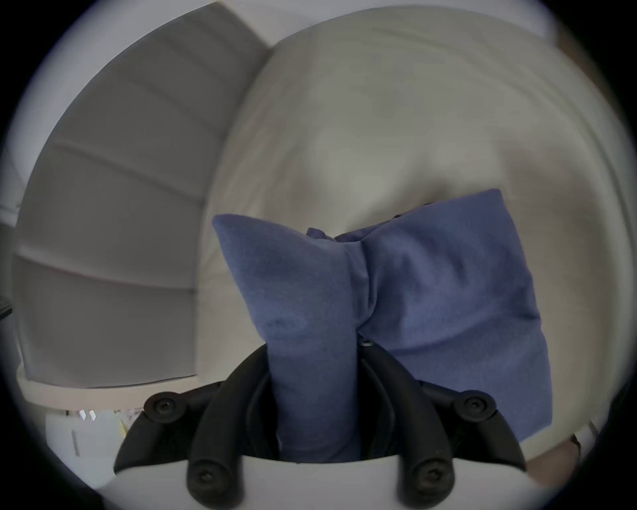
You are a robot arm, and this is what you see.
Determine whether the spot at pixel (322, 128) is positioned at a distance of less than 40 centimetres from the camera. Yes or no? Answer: yes
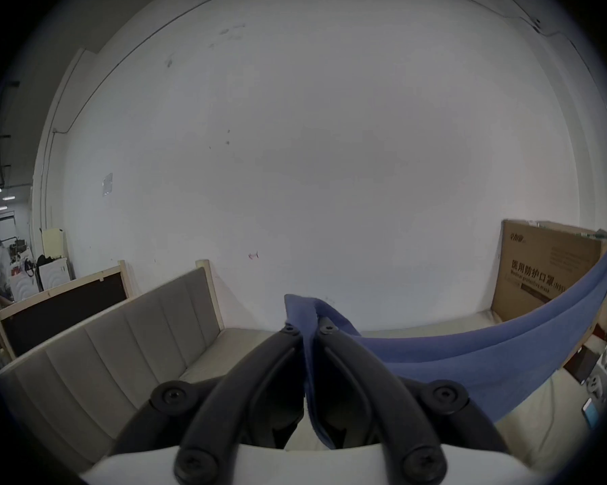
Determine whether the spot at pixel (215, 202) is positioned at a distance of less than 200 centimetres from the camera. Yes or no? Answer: yes
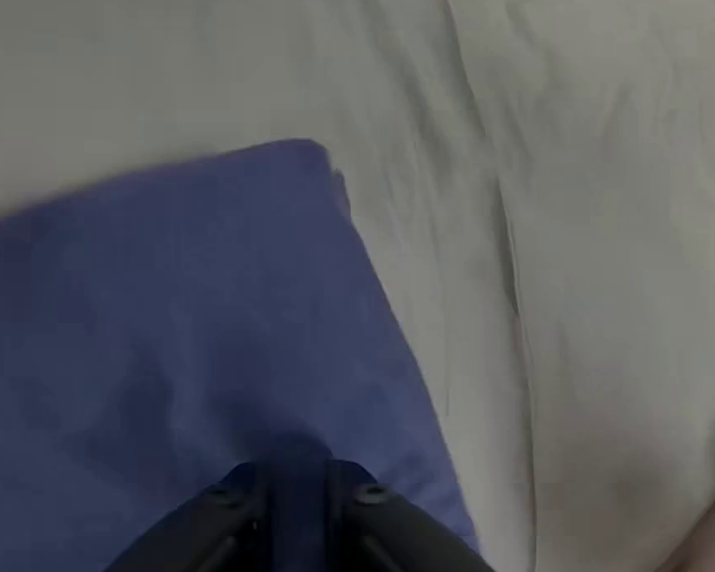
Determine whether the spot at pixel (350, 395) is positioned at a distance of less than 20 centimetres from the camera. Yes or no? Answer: yes
